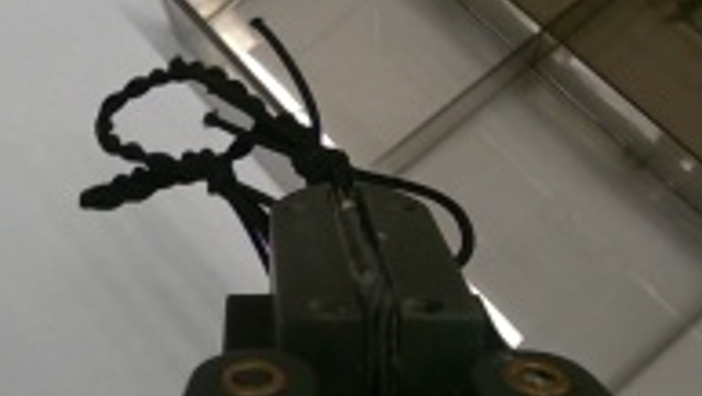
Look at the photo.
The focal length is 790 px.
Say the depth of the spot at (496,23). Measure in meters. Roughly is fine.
0.22 m
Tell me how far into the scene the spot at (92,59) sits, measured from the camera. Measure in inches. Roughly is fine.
9 in
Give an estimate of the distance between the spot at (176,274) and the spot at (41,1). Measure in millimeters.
98 mm
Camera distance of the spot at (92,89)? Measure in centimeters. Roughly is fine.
22 cm
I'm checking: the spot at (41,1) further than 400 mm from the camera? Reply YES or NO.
NO
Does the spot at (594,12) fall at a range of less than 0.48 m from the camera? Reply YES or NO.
YES
